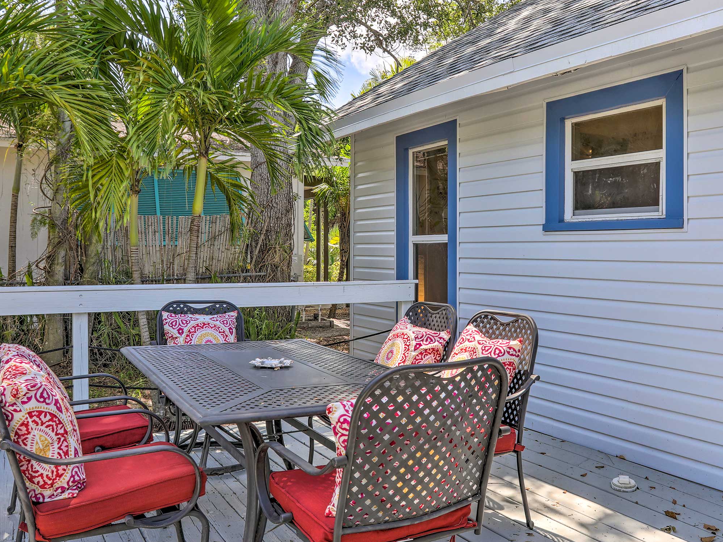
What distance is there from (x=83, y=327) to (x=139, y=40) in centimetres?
200

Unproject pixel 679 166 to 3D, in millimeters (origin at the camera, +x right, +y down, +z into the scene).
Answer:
(1888, -619, 3928)

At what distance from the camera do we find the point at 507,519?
3421 mm

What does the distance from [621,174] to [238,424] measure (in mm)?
3125

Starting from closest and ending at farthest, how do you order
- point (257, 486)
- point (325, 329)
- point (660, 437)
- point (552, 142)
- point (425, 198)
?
point (257, 486) → point (660, 437) → point (552, 142) → point (425, 198) → point (325, 329)

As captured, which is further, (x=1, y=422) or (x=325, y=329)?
(x=325, y=329)

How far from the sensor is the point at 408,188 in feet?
22.1

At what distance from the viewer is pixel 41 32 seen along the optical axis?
4.48m

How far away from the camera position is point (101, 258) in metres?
7.42

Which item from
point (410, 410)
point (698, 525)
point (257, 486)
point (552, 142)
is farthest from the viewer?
point (552, 142)

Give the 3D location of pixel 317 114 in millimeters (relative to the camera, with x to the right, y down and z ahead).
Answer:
(-323, -1192, 5238)

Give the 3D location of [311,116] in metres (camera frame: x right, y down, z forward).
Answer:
(-0.36, -1.17, 5.22)

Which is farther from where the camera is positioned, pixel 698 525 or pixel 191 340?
pixel 191 340

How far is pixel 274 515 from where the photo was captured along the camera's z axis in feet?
8.09

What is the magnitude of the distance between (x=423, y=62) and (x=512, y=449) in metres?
5.09

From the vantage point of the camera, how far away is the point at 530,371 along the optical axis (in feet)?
11.0

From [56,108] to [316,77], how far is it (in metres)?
1.84

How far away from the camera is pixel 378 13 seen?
1136 centimetres

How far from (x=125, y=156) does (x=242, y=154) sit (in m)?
6.32

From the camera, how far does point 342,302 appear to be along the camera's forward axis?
5427mm

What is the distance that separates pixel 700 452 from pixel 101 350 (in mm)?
5540

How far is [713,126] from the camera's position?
373 centimetres

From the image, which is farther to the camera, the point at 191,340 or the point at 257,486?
the point at 191,340
